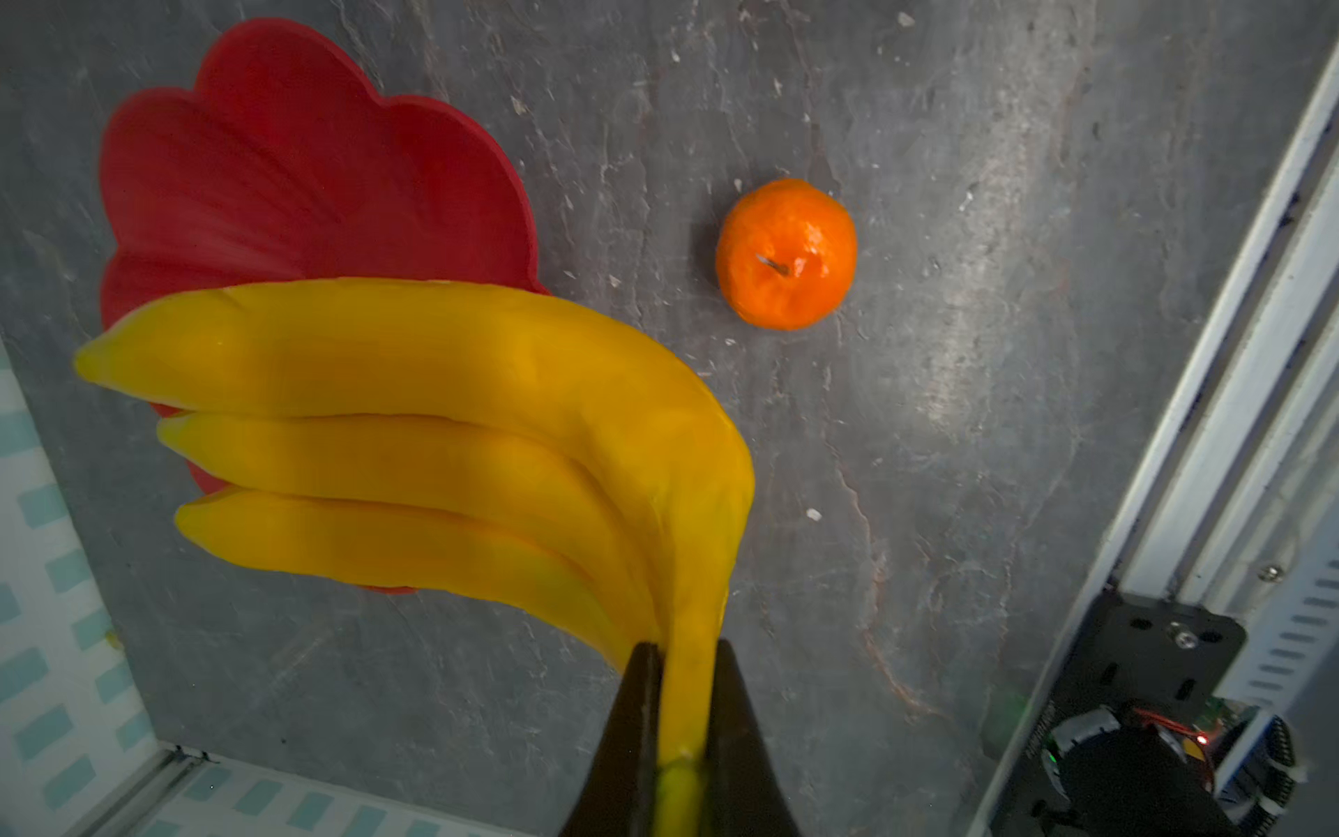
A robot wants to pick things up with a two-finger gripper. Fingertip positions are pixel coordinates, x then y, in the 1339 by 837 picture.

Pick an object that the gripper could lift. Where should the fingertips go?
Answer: [[726, 327], [845, 178]]

